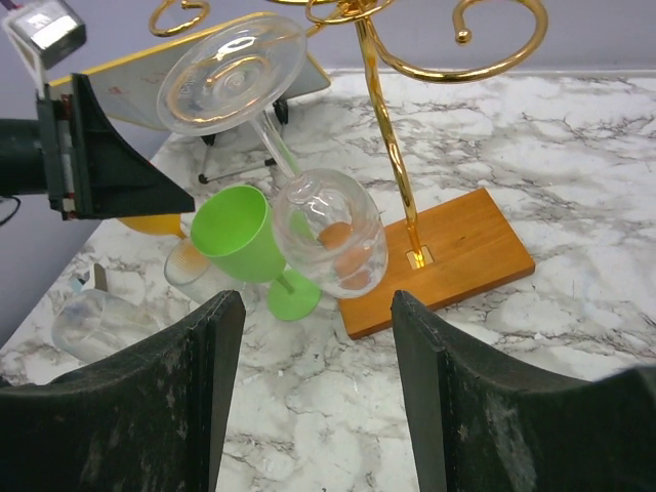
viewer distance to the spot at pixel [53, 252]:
0.72 m
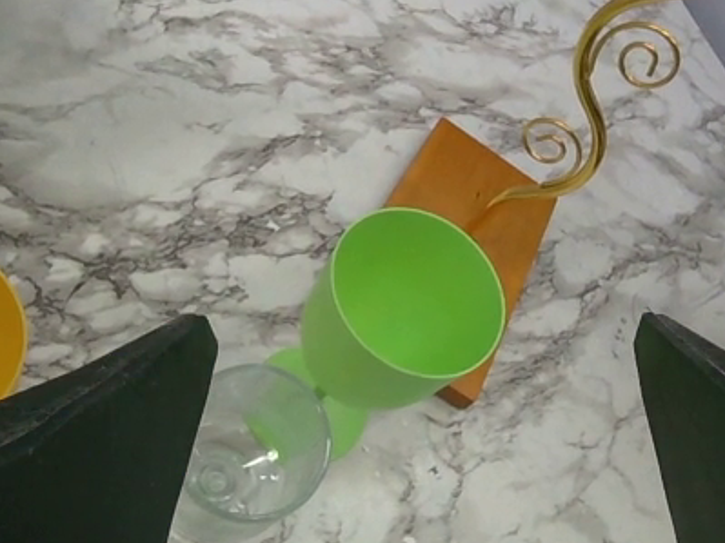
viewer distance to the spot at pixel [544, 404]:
0.51 m
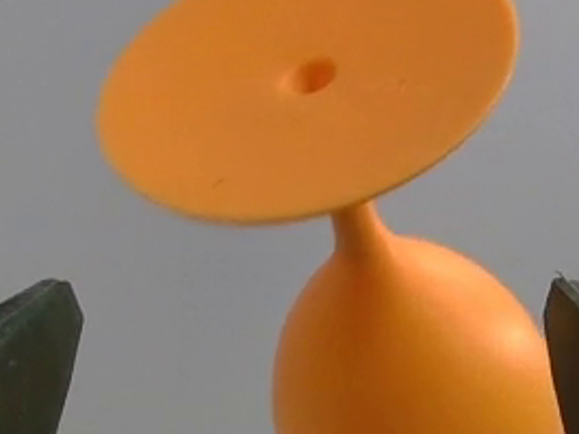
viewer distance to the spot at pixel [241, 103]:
0.14 m
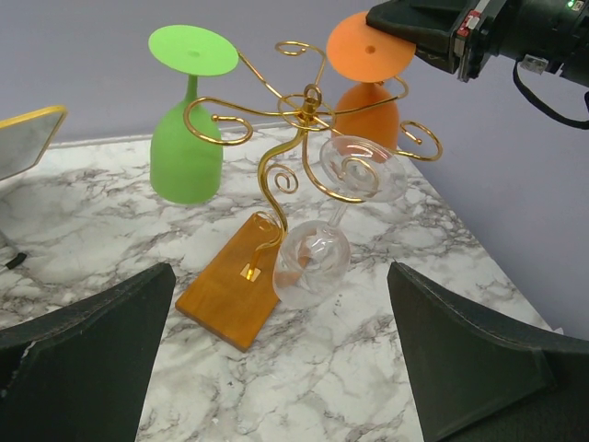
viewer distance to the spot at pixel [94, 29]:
0.54 m
